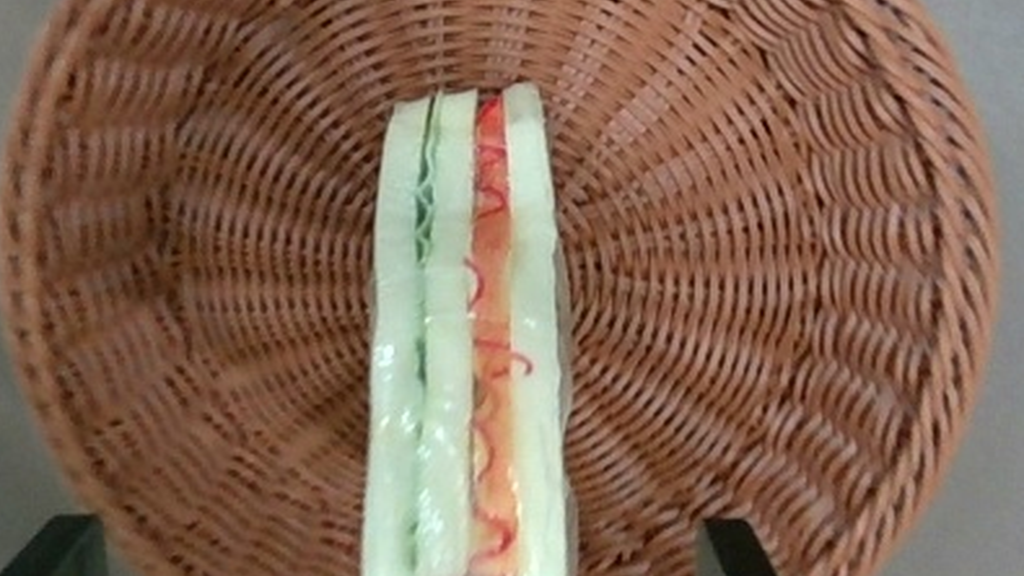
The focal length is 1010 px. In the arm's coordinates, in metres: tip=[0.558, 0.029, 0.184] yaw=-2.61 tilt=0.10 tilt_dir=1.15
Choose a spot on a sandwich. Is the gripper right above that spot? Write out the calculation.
Sandwich: pixel (470, 367)
Where the gripper would land: (469, 320)
Error right in the image ≈ 0.001 m
Error up in the image ≈ -0.011 m
Image right, in the arm's axes = (cos(yaw), sin(yaw)) = (cos(-2.61), sin(-2.61)) = (-0.862, -0.507)
Image up, in the arm's axes = (-sin(yaw), cos(yaw)) = (0.507, -0.862)
Move = error right · image right + error up · image up = 0.001 · (-0.862, -0.507) + (-0.011) · (0.507, -0.862) = (-0.006, 0.009) m
New position = tip + move = (0.558, 0.029) + (-0.006, 0.009) = (0.552, 0.038) m
Distance to move = √((-0.006)² + 0.009²) = 0.011 m
Lined up (within 0.02 m)? 0.011 < 0.02, so yes
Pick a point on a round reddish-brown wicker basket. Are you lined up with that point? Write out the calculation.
Round reddish-brown wicker basket: pixel (763, 224)
Where the gripper would land: (469, 320)
Error right in the image ≈ 0.089 m
Error up in the image ≈ 0.009 m
Image right, in the arm's axes = (cos(yaw), sin(yaw)) = (cos(-2.61), sin(-2.61)) = (-0.862, -0.507)
Image up, in the arm's axes = (-sin(yaw), cos(yaw)) = (0.507, -0.862)
Move = error right · image right + error up · image up = 0.089 · (-0.862, -0.507) + 0.009 · (0.507, -0.862) = (-0.072, -0.053) m
New position = tip + move = (0.558, 0.029) + (-0.072, -0.053) = (0.486, -0.024) m
Distance to move = √((-0.072)² + (-0.053)²) = 0.089 m
Lined up (within 0.02 m)? 0.089 ≥ 0.02, so no
